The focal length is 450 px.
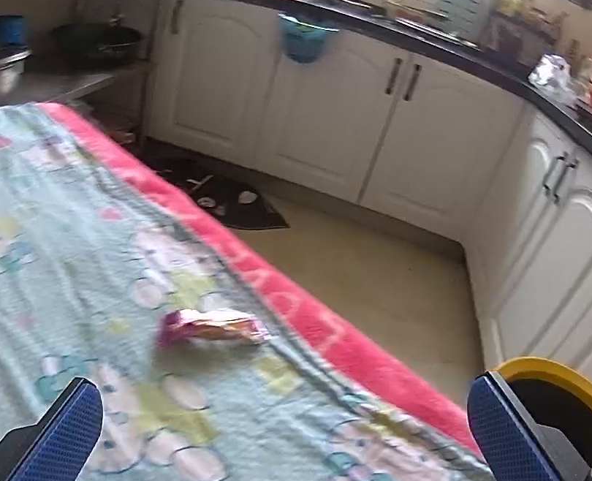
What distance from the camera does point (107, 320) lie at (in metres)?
0.321

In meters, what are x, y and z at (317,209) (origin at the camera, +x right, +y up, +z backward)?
(0.081, 0.118, -1.699)

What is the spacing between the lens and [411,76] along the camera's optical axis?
1364 mm

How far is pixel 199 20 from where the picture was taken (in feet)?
4.571

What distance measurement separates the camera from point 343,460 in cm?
28.4

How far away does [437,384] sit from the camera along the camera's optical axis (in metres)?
1.157

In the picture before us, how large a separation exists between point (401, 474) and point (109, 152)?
1.619ft

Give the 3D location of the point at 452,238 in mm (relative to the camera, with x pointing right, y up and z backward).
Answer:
(588, 11, -1629)

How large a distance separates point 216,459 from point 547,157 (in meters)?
1.189

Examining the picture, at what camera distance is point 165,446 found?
255 millimetres

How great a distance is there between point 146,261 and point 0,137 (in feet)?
1.043

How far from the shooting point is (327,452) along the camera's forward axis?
0.938 feet

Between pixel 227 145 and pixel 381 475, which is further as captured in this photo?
pixel 227 145

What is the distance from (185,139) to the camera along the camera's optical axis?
164.8cm

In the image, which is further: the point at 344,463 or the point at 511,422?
the point at 344,463

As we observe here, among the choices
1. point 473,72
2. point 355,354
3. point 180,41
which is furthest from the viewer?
point 180,41

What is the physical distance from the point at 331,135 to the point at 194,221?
45.17 inches

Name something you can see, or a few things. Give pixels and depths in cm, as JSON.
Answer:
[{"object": "wrapper", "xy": [212, 327], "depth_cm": 32.7}]
